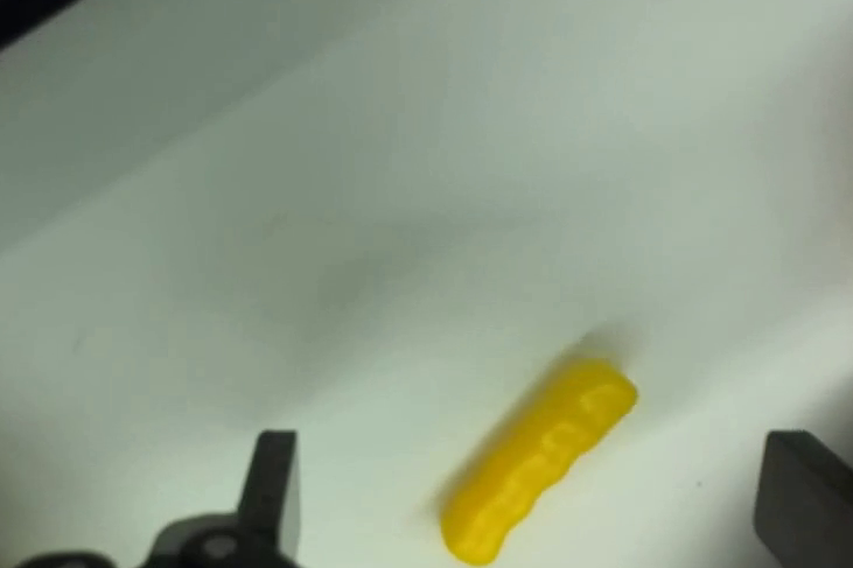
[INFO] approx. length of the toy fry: 2 inches
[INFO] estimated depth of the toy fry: 7 inches
